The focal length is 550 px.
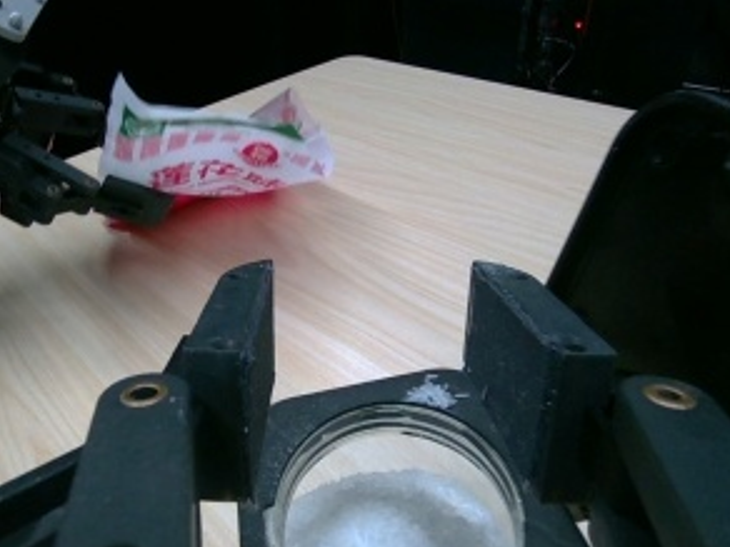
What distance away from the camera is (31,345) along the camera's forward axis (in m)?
0.292

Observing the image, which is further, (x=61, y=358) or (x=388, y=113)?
(x=388, y=113)

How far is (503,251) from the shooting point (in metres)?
0.345

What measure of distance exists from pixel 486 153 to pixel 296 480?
36.8 centimetres

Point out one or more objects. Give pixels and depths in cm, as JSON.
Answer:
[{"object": "jar", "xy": [401, 500], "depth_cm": 15.9}]

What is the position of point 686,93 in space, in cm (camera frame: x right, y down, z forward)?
(6.2, -3.5, 11.0)

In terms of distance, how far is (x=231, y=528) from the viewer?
0.206 metres

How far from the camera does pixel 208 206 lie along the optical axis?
0.408 m

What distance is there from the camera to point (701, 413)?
66 mm

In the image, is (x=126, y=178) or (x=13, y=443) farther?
(x=126, y=178)

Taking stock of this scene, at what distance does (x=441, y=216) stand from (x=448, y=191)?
0.123 feet

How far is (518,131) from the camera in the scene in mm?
487

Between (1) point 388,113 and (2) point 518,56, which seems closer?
(1) point 388,113

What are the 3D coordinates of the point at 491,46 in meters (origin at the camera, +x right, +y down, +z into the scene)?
(0.352, -0.641, 1.550)

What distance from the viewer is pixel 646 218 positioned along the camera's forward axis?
12.2 cm

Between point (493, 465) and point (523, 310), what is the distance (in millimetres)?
72

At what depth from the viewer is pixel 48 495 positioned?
0.203ft

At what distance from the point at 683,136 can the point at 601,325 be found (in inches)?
1.86
